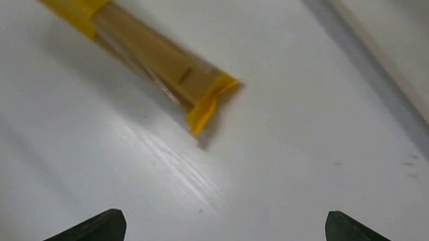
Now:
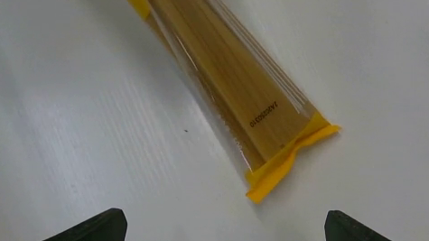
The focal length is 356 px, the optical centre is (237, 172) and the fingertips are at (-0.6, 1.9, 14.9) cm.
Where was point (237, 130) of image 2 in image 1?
[170, 89]
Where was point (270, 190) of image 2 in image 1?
[204, 124]
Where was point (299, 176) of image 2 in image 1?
[223, 116]
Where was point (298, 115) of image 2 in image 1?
[208, 73]
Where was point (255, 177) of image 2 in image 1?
[191, 117]
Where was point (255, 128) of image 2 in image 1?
[181, 85]
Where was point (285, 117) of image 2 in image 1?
[200, 76]
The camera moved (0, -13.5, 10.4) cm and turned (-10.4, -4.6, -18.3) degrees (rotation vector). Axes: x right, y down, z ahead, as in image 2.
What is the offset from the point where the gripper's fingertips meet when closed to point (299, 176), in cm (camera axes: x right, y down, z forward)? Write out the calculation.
Same point in image 1: (223, 116)
Lens distortion: small
Corrected for the turn = (223, 116) rotated by (10.4, 4.6, 18.3) degrees = (281, 51)
Disparity in y = 51 - 176 = -125 px
Pixels from centre = 51 - 172 = -121 px
Depth = (focal length · move down - pixels from centre · move ahead) / disparity = (356 · (-13.5) - (-121) · 10.4) / (-125) = (-4806 - (-1258.4)) / (-125) = -3547.6 / (-125) = 28.4 cm
Right of the camera = (x - centre x) · depth / focal length = (299 - 237) · 28.4 / 356 = 4.9 cm
Down from the camera = (y - centre y) · depth / focal length = (176 - 172) · 28.4 / 356 = 0.3 cm
Offset = (right, down, depth) - fingertips = (4.9, 0.3, 28.4) - (-0.6, 1.9, 14.9) = (5.5, -1.6, 13.5) cm
Is that point where the fingertips would close? no
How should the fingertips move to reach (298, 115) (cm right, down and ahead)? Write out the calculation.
Same point in image 1: (208, 73)
Lens distortion: small
Corrected for the turn = (208, 73) rotated by (10.4, 4.6, 18.3) degrees = (281, 0)
Disparity in y = 0 - 115 = -115 px
Pixels from centre = 0 - 172 = -172 px
Depth = (focal length · move down - pixels from centre · move ahead) / disparity = (356 · (-13.5) - (-172) · 10.4) / (-115) = (-4806 - (-1788.8)) / (-115) = -3017.2 / (-115) = 26.2 cm
Right of the camera = (x - centre x) · depth / focal length = (298 - 237) · 26.2 / 356 = 4.5 cm
Down from the camera = (y - centre y) · depth / focal length = (115 - 172) · 26.2 / 356 = -4.2 cm
Offset = (right, down, depth) - fingertips = (4.5, -4.2, 26.2) - (-0.6, 1.9, 14.9) = (5.1, -6.1, 11.3) cm
Is that point where the fingertips would close? no
